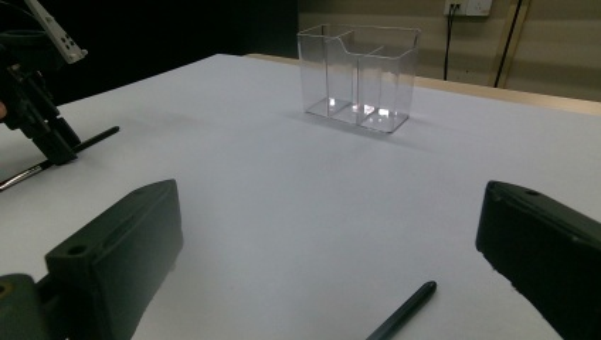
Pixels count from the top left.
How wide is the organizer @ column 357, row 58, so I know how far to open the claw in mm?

About 132 mm, judging by the image.

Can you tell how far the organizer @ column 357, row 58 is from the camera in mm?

About 324 mm.

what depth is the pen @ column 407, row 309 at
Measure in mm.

The pen @ column 407, row 309 sits about 176 mm away.

